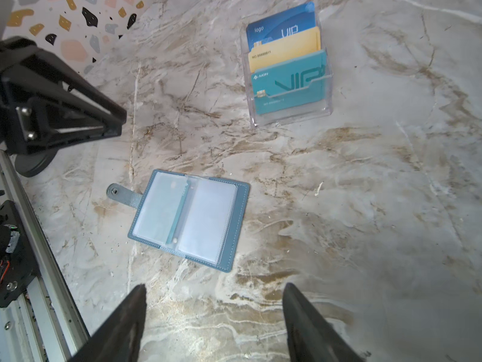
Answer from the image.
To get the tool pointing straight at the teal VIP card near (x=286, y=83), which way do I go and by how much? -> Move 0.097m to the right and 0.072m up to align with the teal VIP card near (x=286, y=83).
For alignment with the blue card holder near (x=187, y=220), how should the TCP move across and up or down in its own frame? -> The sideways and vertical offset from the gripper's axis to the blue card holder near (x=187, y=220) is 0.032m to the left and 0.075m down.
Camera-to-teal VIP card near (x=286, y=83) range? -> The teal VIP card near (x=286, y=83) sits about 0.265m away.
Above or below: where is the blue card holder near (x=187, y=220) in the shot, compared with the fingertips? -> In the shot, the blue card holder near (x=187, y=220) is above the fingertips.
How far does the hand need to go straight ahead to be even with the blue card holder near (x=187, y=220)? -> Around 0.150m to go.
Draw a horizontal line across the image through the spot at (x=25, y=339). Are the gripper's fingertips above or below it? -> The gripper's fingertips appear above the spot at (x=25, y=339) in the image.
